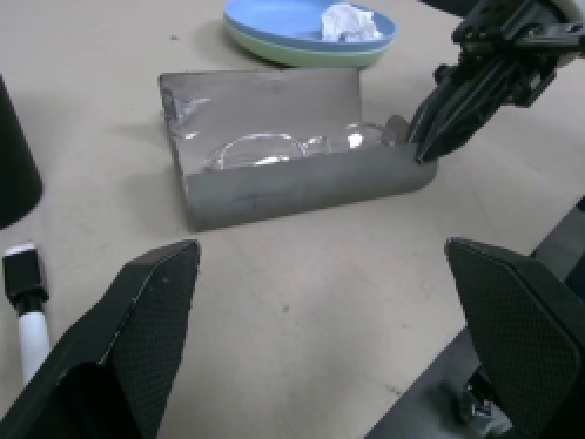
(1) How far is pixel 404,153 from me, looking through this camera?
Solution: 21.8 centimetres
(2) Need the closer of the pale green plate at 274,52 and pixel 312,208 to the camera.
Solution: pixel 312,208
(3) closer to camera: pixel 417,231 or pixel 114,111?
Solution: pixel 417,231
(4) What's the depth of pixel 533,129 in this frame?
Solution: 32.9 centimetres
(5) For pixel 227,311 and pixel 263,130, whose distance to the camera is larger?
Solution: pixel 263,130
